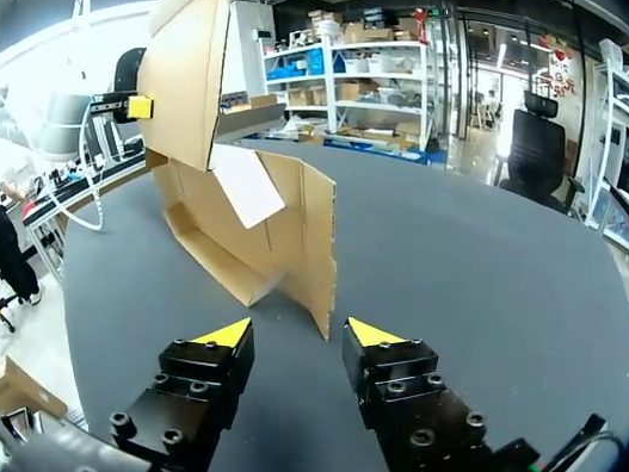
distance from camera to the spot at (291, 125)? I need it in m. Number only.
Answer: 3.35
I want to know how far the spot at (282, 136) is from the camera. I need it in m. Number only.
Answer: 3.00
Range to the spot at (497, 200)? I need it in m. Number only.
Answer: 0.38
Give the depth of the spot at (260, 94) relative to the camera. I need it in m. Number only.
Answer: 3.30
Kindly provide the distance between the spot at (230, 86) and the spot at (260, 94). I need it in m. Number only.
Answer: 0.48
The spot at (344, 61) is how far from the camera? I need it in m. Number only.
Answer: 2.41
